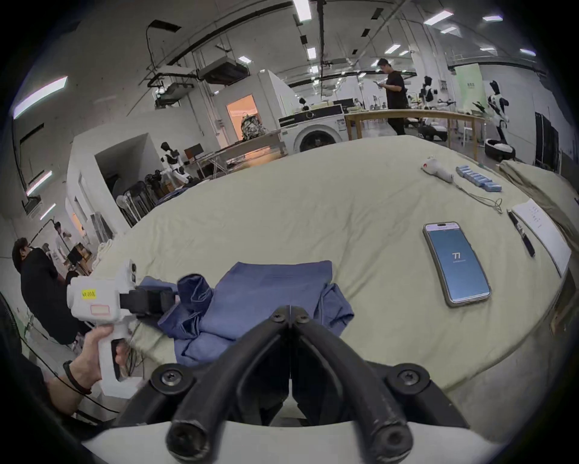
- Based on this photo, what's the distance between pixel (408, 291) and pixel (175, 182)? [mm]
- 5837 mm.
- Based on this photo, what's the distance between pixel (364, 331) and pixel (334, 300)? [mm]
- 53 mm.
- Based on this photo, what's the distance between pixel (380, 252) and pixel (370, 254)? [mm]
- 17 mm.
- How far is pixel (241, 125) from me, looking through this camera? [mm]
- 1660 mm.
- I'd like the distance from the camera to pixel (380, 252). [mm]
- 238 mm.
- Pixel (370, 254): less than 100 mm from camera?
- No.
